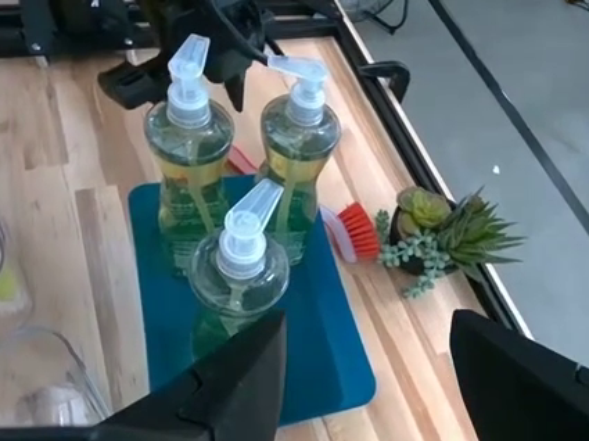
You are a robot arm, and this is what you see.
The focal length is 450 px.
<question>Are my fingertips within 0.52 metres of the teal tray seen at (329, 383)?
A: Yes B: No</question>
<answer>A</answer>
